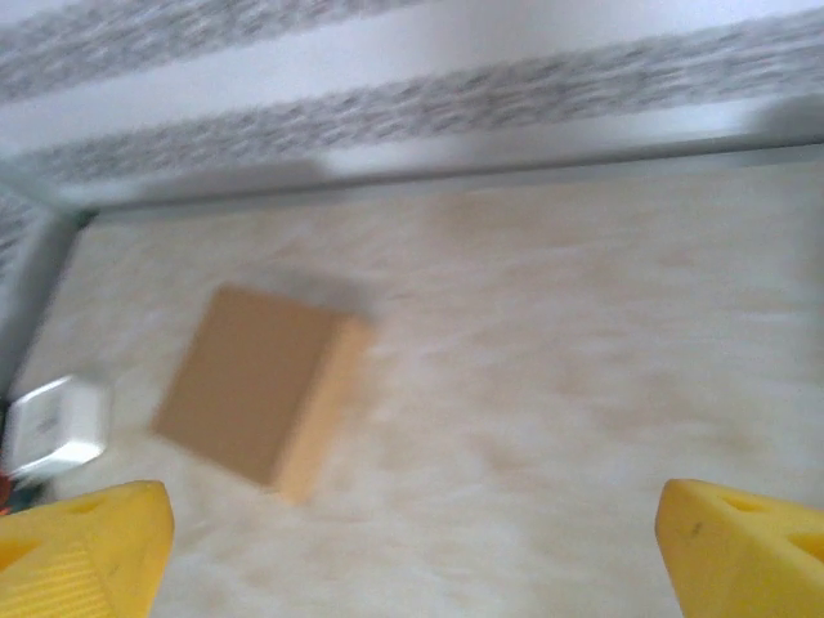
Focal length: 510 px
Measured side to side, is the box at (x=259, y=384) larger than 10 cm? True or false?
true
